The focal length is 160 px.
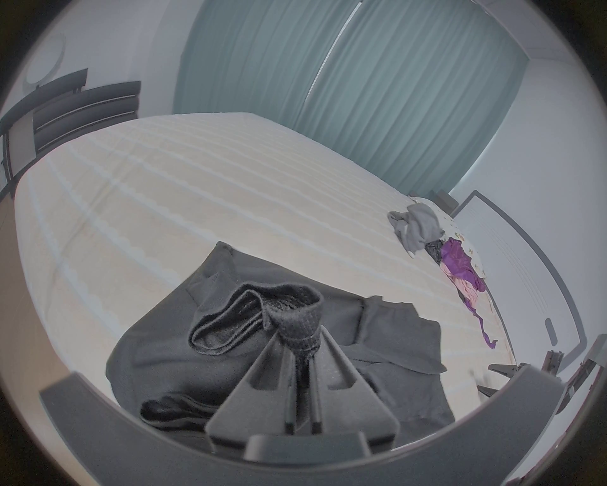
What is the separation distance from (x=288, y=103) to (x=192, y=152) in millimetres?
1360

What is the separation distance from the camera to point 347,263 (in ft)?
0.96

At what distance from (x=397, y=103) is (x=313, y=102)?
0.74 meters

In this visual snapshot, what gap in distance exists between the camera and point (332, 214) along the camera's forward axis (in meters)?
0.39

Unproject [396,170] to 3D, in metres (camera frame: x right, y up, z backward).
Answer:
(0.920, 0.710, -1.392)

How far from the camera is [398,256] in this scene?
15.75 inches

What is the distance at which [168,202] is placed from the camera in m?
0.21

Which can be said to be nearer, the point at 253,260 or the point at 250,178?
the point at 253,260

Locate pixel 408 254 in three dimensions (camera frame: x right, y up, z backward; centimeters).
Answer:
(31.7, -3.5, -43.8)

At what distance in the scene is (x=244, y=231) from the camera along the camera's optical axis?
0.796 feet

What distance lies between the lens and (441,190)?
1.38 m

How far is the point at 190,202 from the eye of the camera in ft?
0.76

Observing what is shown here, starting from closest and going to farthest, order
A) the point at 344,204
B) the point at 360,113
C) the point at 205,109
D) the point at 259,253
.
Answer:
the point at 259,253
the point at 344,204
the point at 360,113
the point at 205,109

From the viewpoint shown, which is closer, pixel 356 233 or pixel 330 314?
pixel 330 314

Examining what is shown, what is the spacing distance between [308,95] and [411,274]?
5.201 ft

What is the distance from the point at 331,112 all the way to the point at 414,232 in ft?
4.45

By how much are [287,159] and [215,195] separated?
0.35 metres

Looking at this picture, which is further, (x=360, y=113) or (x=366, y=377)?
(x=360, y=113)

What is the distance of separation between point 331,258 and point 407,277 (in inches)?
8.70

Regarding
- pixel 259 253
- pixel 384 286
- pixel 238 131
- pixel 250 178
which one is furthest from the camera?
pixel 238 131

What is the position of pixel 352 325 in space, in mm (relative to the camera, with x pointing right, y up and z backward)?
(65, -109, -198)

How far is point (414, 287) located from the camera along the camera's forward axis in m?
0.34

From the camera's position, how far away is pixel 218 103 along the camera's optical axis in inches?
50.03
